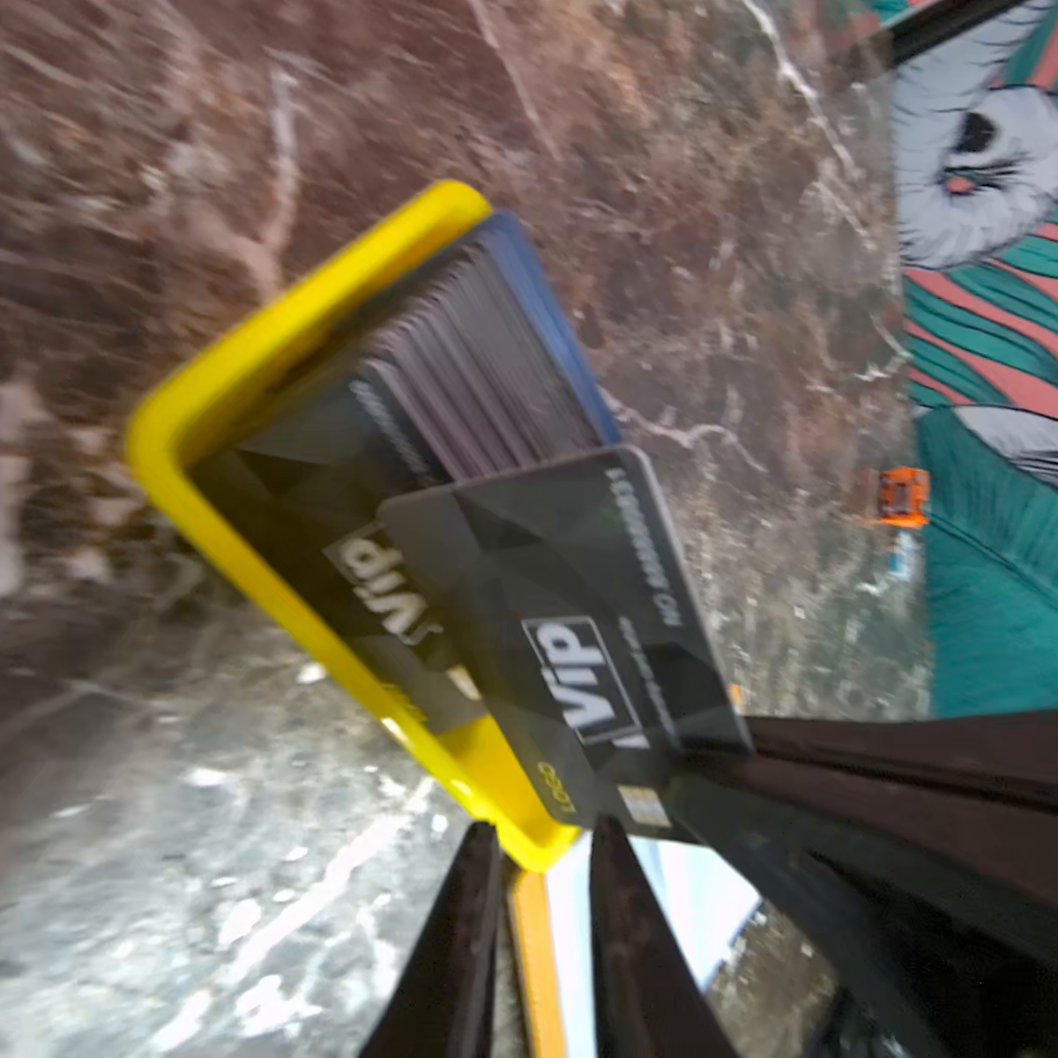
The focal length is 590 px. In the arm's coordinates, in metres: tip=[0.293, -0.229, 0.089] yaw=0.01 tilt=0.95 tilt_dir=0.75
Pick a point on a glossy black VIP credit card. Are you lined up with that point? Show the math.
Glossy black VIP credit card: pixel (541, 556)
Spot straight below the gripper: (310, 759)
Gap right in the picture ≈ 0.000 m
Gap up in the picture ≈ 0.044 m
Picture right, in the arm's axes = (cos(yaw), sin(yaw)) = (cos(0.01), sin(0.01)) = (1.000, 0.010)
Picture up, in the arm's axes = (-sin(yaw), cos(yaw)) = (-0.010, 1.000)
Move = gap right × picture right + gap up × picture up = 0.000 × (1.000, 0.010) + 0.044 × (-0.010, 1.000) = (0.000, 0.044) m
New position = tip + move = (0.293, -0.229) + (0.000, 0.044) = (0.293, -0.185) m
Length of the move = √(0.000² + 0.044²) = 0.044 m
Lined up (within 0.02 m)? 0.044 ≥ 0.02, so no
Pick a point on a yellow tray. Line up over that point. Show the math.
Yellow tray: pixel (182, 420)
Spot straight below the gripper: (310, 759)
Gap right in the picture ≈ -0.043 m
Gap up in the picture ≈ 0.063 m
Picture right, in the arm's axes = (cos(yaw), sin(yaw)) = (cos(0.01), sin(0.01)) = (1.000, 0.010)
Picture up, in the arm's axes = (-sin(yaw), cos(yaw)) = (-0.010, 1.000)
Move = gap right × picture right + gap up × picture up = -0.043 × (1.000, 0.010) + 0.063 × (-0.010, 1.000) = (-0.044, 0.063) m
New position = tip + move = (0.293, -0.229) + (-0.044, 0.063) = (0.249, -0.166) m
Length of the move = √((-0.044)² + 0.063²) = 0.077 m
Lined up before moving (within 0.02 m)? 0.077 ≥ 0.02, so no
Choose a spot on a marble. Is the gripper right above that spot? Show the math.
Marble: pixel (18, 192)
Spot straight below the gripper: (310, 759)
Gap right in the picture ≈ -0.063 m
Gap up in the picture ≈ 0.108 m
Picture right, in the arm's axes = (cos(yaw), sin(yaw)) = (cos(0.01), sin(0.01)) = (1.000, 0.010)
Picture up, in the arm's axes = (-sin(yaw), cos(yaw)) = (-0.010, 1.000)
Move = gap right × picture right + gap up × picture up = -0.063 × (1.000, 0.010) + 0.108 × (-0.010, 1.000) = (-0.064, 0.107) m
New position = tip + move = (0.293, -0.229) + (-0.064, 0.107) = (0.229, -0.122) m
Length of the move = √((-0.064)² + 0.107²) = 0.125 m
Lined up (within 0.02 m)? 0.125 ≥ 0.02, so no
